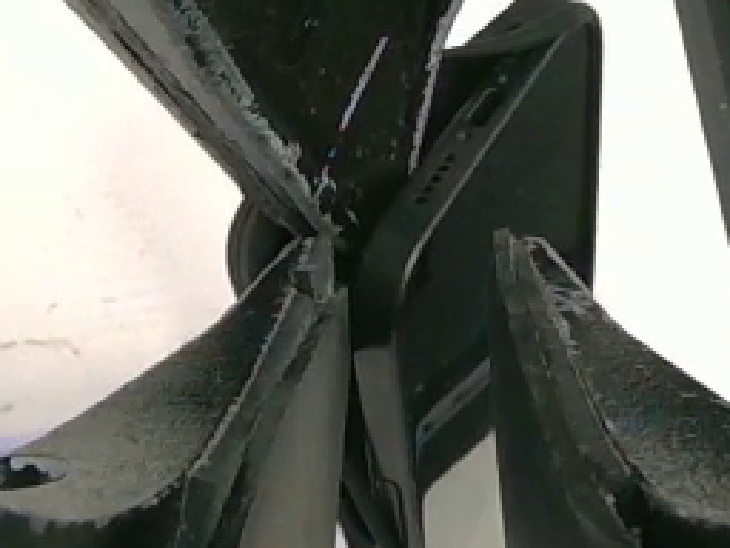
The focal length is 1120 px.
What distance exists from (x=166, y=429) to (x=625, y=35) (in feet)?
0.991

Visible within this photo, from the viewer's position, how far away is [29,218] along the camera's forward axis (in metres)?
0.323

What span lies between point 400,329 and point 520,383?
0.115ft

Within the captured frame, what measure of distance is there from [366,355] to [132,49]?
0.049 m

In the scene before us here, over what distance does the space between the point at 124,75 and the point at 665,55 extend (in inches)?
6.83

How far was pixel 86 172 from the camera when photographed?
1.069ft

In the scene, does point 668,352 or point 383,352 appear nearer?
point 383,352

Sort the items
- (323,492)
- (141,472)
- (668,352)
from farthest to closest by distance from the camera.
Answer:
(668,352), (323,492), (141,472)

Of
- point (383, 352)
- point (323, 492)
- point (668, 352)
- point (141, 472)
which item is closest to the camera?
point (141, 472)

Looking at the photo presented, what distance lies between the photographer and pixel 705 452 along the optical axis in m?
0.079

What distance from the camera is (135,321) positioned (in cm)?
32.5

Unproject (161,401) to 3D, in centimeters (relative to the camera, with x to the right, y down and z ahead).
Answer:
(-1.6, 1.0, 9.3)

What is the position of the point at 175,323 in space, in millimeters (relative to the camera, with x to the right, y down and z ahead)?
(-54, 13, 327)

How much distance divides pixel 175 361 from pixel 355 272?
0.044 meters

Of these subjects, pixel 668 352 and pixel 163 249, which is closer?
pixel 163 249

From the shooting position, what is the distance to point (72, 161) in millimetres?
325

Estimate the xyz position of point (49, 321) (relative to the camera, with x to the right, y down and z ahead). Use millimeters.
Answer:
(-88, 12, 322)

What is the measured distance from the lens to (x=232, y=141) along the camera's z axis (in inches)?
5.06

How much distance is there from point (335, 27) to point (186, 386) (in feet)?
0.160

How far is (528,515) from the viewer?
4.13 inches

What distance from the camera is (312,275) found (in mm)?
128

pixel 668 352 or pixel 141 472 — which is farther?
pixel 668 352

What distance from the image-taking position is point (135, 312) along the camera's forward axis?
32.5 centimetres
